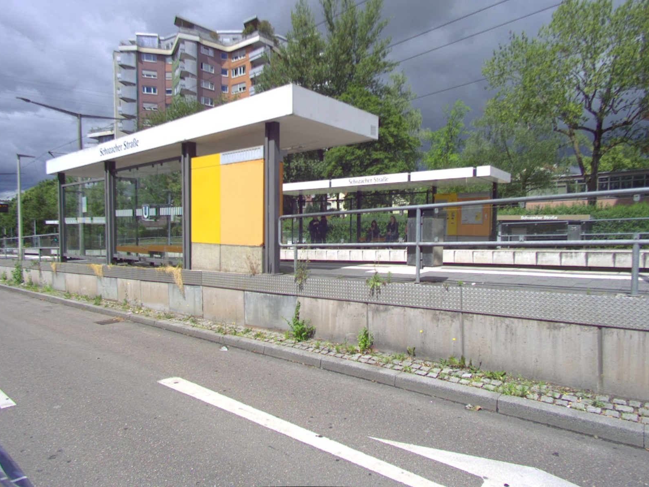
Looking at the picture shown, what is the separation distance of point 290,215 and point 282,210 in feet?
1.78

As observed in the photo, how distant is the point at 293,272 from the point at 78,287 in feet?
25.9

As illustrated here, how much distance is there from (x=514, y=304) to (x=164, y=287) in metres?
6.64

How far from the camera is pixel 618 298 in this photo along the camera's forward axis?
352cm

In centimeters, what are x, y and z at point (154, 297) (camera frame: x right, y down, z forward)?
(-359, 111, 841)

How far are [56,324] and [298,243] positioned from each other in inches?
208

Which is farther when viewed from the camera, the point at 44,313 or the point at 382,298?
the point at 44,313

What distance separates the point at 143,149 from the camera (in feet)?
27.6

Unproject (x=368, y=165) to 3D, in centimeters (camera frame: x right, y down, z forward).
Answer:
(396, -680, 3654)

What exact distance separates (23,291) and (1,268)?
5.93 metres

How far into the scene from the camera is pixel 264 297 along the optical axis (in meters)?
6.25

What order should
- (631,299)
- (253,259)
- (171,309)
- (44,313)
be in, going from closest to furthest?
1. (631,299)
2. (253,259)
3. (171,309)
4. (44,313)

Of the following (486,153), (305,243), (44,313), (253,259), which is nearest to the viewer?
(305,243)

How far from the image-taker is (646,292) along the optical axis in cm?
349

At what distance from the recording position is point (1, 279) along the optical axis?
16.9 meters

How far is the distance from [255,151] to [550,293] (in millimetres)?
4469

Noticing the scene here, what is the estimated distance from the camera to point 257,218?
6.37m

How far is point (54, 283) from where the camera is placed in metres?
12.4

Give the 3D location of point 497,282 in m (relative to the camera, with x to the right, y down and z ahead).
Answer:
(1.90, 0.42, 4.54)

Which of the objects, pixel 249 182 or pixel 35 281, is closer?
pixel 249 182

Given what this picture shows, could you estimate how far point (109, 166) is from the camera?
988 centimetres

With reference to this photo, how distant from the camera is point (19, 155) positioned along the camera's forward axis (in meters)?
15.3

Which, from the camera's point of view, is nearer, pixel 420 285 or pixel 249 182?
pixel 420 285
